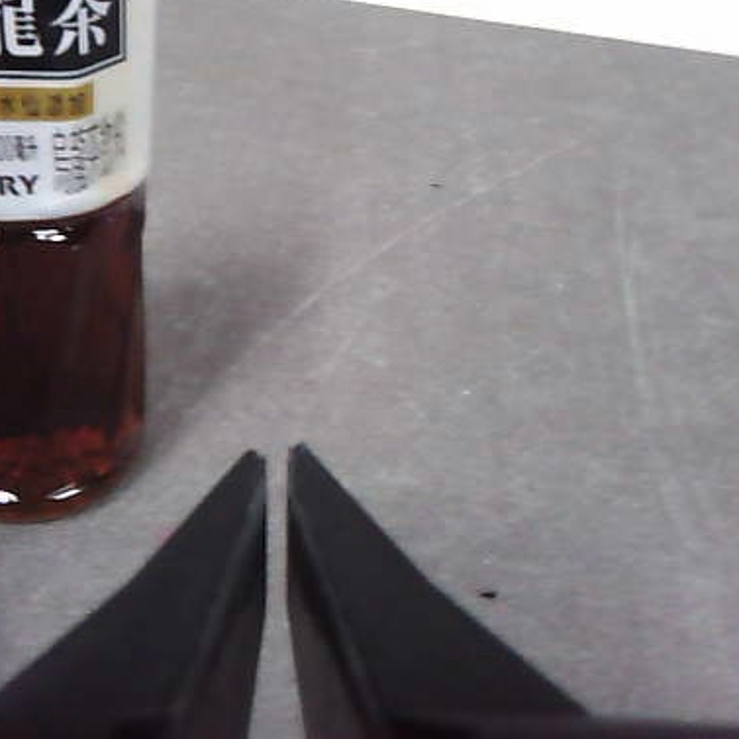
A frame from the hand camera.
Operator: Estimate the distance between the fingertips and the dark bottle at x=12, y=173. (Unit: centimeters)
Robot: 10.0
